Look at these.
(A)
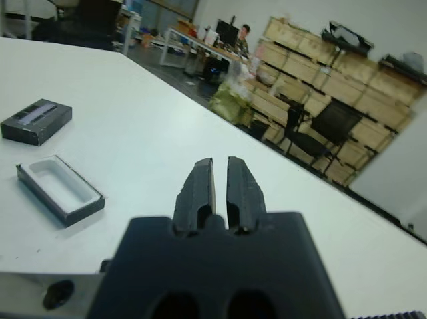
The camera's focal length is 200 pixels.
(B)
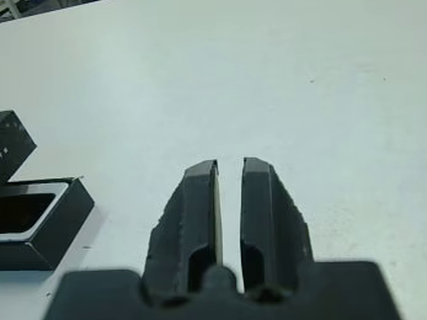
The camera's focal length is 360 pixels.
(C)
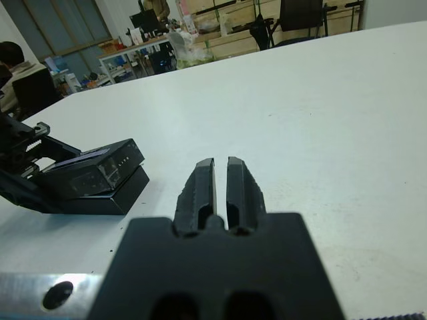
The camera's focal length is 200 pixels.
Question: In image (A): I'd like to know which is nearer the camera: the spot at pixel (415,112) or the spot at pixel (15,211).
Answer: the spot at pixel (15,211)

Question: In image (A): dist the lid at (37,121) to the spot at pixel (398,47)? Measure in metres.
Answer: 3.34 metres

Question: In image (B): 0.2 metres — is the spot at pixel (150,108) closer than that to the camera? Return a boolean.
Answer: false

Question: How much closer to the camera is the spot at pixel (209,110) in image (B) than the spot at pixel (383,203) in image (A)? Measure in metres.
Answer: 2.00 metres

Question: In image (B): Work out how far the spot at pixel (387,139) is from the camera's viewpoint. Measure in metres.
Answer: 0.20 metres

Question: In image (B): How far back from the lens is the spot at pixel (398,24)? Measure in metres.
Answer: 0.30 metres

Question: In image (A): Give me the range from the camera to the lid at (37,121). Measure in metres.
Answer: 0.31 metres

